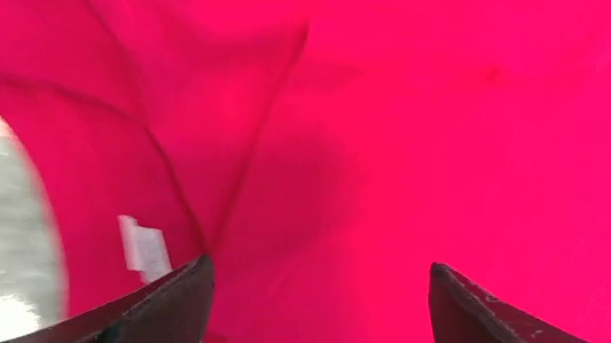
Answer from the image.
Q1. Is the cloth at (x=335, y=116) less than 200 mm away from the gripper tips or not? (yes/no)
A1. Yes.

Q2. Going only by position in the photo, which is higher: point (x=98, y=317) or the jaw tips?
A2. The jaw tips.

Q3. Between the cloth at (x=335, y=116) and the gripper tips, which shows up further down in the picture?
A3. The gripper tips.

